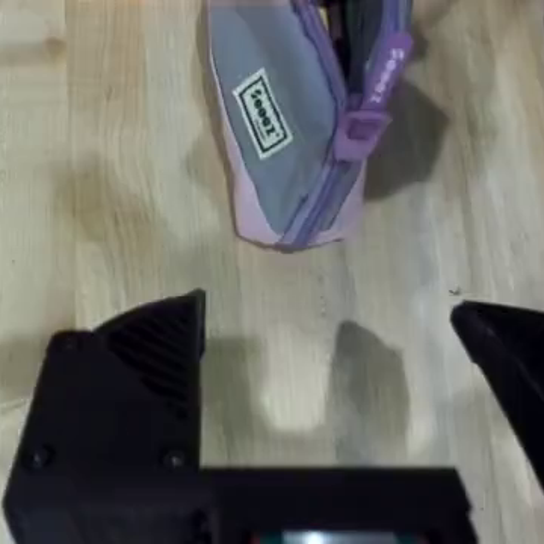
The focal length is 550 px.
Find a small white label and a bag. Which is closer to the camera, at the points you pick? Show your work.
Small white label: pixel (266, 126), depth ~ 27.4 cm
Bag: pixel (307, 58), depth ~ 24.6 cm
Comparison: 24.6 < 27.4
Closer: bag
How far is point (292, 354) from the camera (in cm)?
30.9
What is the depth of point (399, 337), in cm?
31.9
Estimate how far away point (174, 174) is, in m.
0.319
